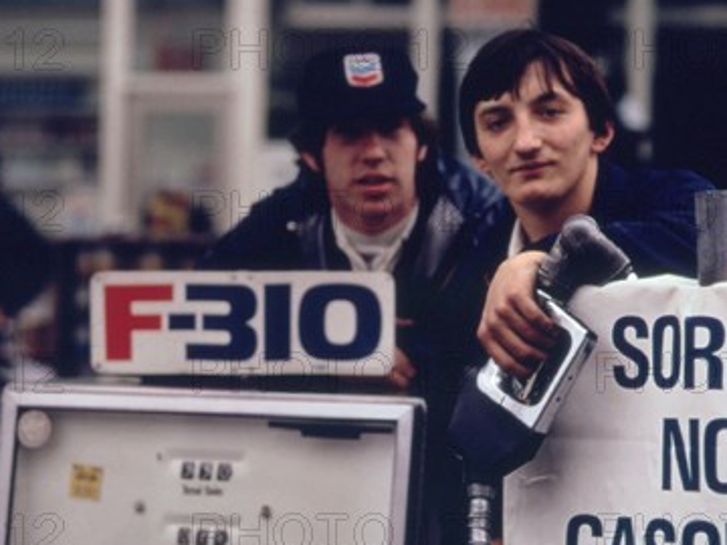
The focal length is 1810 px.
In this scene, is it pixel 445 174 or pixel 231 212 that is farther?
pixel 231 212

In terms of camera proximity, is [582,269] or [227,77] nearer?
[582,269]

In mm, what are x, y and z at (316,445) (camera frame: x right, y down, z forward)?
(-97, 353, 3695)

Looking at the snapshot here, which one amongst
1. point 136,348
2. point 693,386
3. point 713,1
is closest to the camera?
point 693,386

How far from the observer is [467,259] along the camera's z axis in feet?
13.8

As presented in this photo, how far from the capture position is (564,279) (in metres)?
3.31

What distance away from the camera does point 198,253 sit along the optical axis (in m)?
10.6

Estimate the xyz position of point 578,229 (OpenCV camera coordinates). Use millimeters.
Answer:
(389, -79, 3262)

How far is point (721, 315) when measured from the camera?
3.31m

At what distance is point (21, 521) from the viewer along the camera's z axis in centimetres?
385

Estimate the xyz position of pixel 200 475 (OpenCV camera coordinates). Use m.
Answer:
(-0.34, 0.42, 3.77)

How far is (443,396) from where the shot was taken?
414 centimetres

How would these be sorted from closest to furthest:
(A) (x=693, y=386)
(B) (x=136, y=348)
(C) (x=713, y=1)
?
(A) (x=693, y=386) < (B) (x=136, y=348) < (C) (x=713, y=1)

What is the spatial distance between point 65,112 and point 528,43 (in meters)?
12.0

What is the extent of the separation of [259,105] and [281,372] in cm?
1125

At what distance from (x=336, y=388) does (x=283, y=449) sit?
1.26 feet

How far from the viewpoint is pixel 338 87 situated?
181 inches

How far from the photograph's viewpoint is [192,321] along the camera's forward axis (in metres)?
3.92

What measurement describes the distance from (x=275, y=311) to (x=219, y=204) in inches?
430

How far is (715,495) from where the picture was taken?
129 inches

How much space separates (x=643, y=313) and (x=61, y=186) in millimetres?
12424

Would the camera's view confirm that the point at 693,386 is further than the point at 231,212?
No

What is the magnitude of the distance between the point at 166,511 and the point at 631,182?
1204 mm
